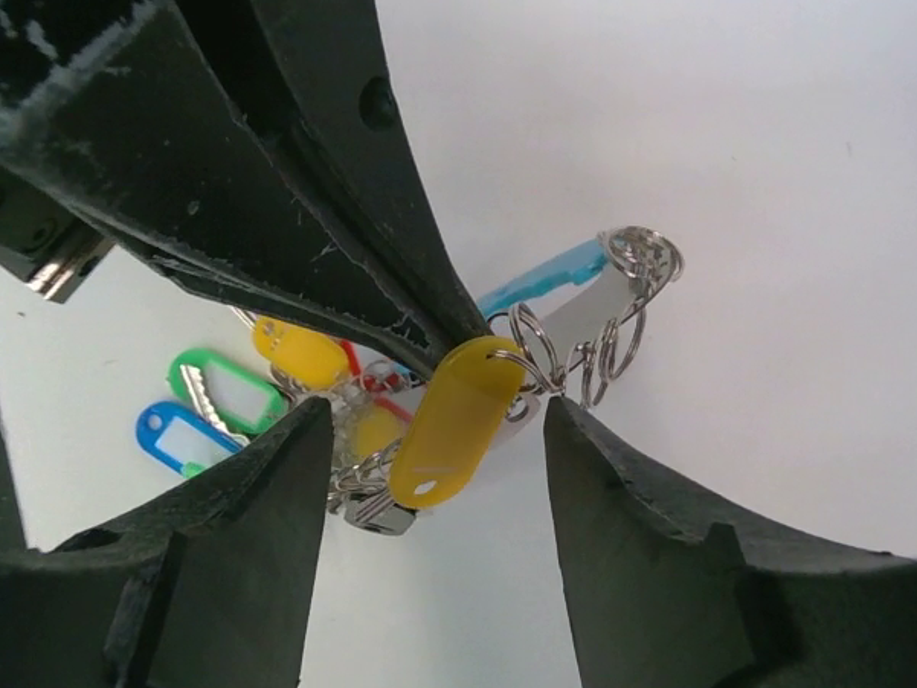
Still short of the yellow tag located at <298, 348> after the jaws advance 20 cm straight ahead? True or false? False.
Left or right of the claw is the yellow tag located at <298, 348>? Left.
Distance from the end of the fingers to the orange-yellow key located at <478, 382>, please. Roughly 1.4 cm.
